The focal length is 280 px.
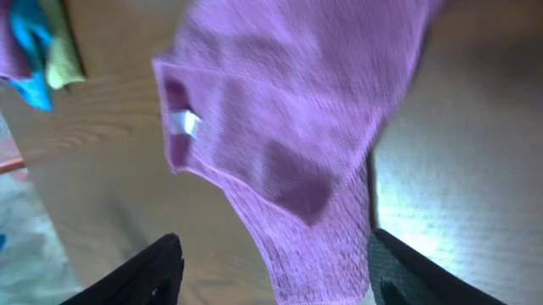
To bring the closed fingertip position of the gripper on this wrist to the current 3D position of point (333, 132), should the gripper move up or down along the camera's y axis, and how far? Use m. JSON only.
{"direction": "up", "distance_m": 0.046}

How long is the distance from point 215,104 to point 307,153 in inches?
3.14

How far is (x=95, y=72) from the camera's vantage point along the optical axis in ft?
1.103

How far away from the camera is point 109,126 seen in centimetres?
36.0

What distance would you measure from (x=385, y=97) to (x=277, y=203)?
0.110 meters

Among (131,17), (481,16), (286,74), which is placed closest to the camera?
(481,16)

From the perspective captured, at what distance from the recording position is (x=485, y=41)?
0.114 m

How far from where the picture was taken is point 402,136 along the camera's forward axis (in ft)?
0.475

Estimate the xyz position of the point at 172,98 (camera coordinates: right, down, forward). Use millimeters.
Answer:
(-79, -43, 226)

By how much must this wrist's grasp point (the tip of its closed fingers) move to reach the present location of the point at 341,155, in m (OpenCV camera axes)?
(0.044, -0.032, 0.072)

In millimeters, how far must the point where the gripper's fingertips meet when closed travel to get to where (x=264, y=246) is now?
150

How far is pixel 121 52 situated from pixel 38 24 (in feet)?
0.373

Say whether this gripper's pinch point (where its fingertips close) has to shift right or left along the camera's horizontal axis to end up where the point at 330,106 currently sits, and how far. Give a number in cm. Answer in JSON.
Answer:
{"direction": "right", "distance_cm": 3.6}

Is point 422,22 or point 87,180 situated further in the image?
point 87,180

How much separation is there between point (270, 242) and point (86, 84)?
324mm

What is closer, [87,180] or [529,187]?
[529,187]

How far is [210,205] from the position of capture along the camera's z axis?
27.5 centimetres

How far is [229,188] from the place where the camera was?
0.235m

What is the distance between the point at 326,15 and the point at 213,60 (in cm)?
8.2

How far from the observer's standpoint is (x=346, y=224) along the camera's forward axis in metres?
0.180

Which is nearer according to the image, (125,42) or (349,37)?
(349,37)

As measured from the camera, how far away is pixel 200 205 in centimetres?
28.6

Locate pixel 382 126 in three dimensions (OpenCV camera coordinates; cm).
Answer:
(6.2, -1.3, 15.0)

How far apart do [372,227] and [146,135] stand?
0.253 metres

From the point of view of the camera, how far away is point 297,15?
149mm

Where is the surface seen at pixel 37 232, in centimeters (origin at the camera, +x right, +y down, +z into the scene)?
(-83.5, 29.4, 98.4)

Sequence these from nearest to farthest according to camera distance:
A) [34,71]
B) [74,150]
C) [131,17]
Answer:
[131,17] < [34,71] < [74,150]
